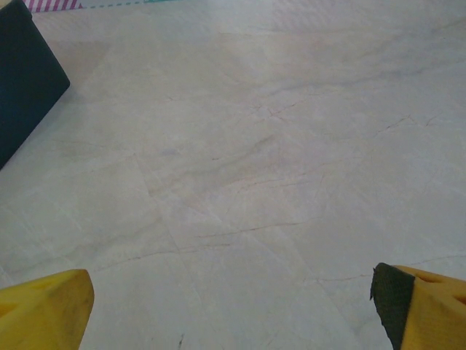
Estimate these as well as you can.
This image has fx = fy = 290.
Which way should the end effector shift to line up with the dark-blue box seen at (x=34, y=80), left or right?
left

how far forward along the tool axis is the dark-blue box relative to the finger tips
17 cm

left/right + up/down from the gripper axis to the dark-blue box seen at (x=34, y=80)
16 cm to the left, 4 cm up

